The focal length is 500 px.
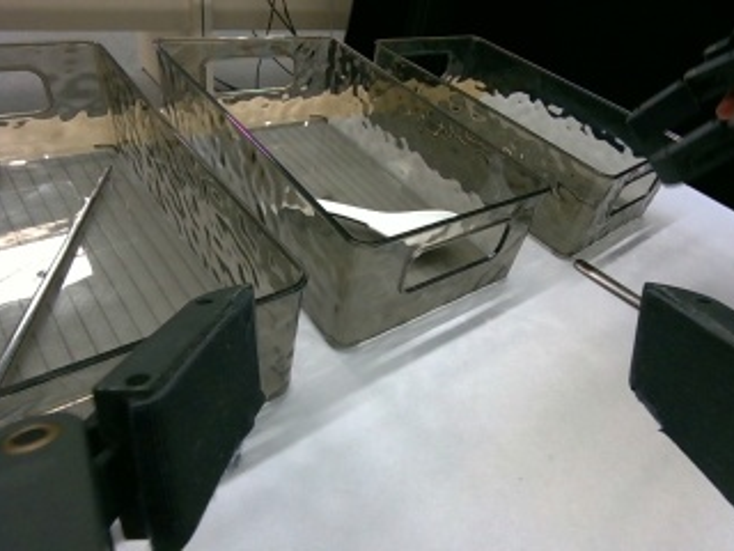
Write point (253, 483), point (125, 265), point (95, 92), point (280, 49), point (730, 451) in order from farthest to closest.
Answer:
point (280, 49) → point (95, 92) → point (125, 265) → point (253, 483) → point (730, 451)

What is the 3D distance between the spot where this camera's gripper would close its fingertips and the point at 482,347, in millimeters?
195

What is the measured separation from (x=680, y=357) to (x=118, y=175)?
1.216ft

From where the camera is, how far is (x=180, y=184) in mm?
294

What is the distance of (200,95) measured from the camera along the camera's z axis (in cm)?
32.4

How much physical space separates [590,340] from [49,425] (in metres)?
0.314

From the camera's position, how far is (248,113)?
44.5 cm

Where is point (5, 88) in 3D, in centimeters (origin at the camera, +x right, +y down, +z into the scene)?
(-25.1, -13.1, 36.8)

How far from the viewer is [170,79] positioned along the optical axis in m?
0.361

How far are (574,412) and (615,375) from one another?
48 mm

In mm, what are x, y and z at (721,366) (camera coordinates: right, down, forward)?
(52, 13, 69)

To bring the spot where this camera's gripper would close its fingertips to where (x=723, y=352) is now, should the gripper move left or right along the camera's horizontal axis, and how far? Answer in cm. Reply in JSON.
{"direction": "right", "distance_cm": 3.3}

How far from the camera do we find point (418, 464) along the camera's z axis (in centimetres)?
23.4

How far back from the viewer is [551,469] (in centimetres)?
24.2

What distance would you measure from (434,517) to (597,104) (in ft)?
1.366

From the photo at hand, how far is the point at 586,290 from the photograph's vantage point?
14.07 inches

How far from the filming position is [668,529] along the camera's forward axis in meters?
0.226

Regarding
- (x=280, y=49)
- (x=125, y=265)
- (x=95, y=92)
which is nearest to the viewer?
(x=125, y=265)

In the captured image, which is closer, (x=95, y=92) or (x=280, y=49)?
(x=95, y=92)

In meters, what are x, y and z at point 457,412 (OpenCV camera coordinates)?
(0.048, 0.072, 0.260)

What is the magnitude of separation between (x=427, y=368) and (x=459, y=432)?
0.138 feet

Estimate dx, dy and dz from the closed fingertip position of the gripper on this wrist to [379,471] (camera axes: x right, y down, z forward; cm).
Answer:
(-1.3, 8.3, 11.6)

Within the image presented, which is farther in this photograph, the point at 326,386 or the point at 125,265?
the point at 125,265

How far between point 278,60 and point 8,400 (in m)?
0.356

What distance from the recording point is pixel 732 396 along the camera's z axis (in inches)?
2.65

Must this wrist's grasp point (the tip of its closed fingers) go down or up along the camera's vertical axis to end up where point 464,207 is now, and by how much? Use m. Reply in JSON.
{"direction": "up", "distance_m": 0.059}
